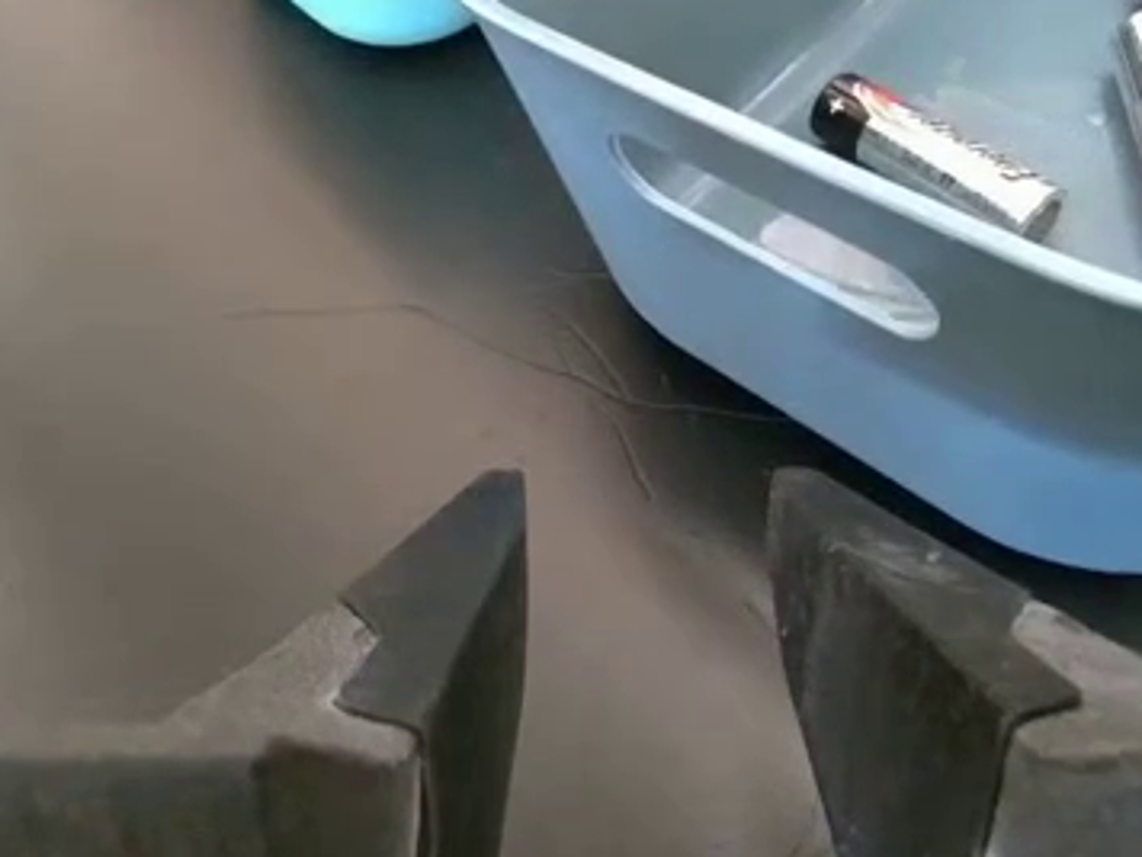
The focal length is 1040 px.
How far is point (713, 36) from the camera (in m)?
0.20
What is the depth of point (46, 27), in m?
0.32
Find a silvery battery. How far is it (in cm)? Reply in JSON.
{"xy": [874, 129], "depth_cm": 20.0}
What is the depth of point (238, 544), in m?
0.19
